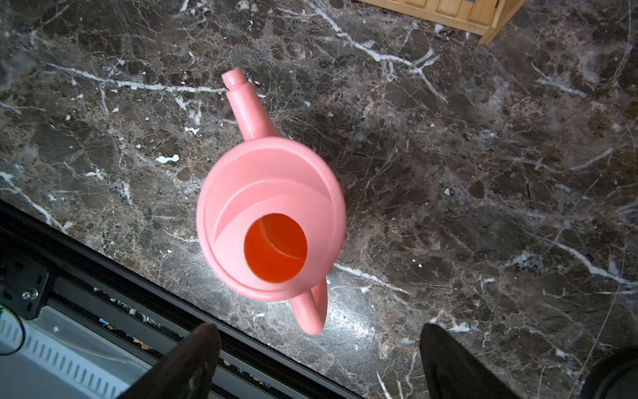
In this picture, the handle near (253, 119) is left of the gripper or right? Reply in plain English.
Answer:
From what I can see, left.
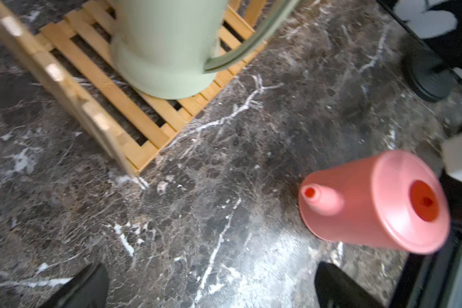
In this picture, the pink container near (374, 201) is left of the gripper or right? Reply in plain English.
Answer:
From what I can see, right.
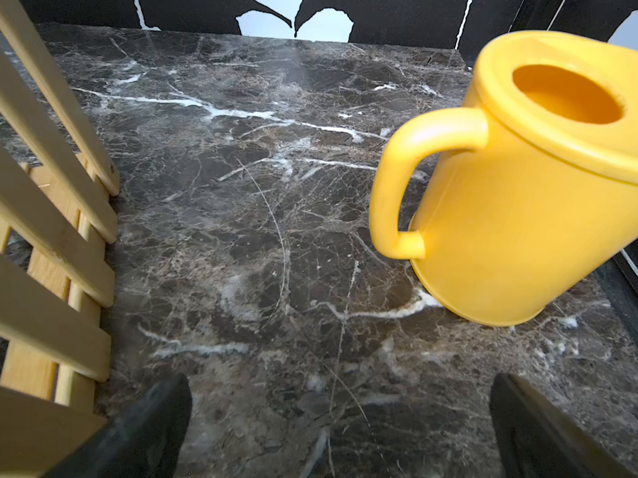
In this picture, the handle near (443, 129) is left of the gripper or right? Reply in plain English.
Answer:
From what I can see, right.
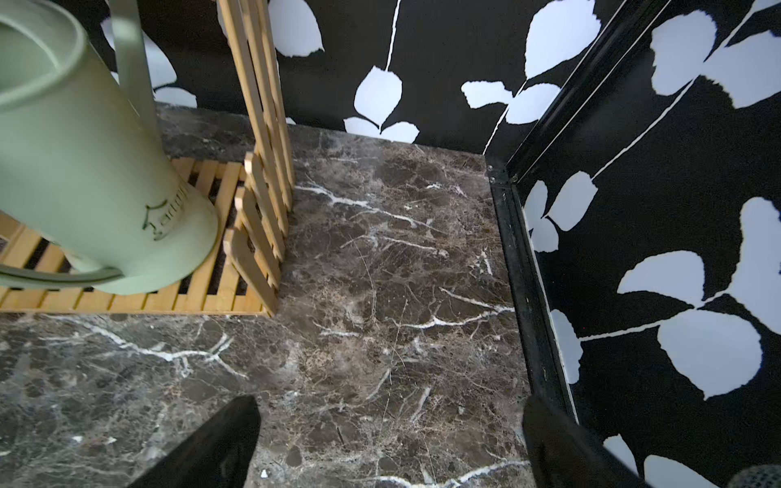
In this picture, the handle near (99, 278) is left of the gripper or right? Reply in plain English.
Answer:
From what I can see, left.
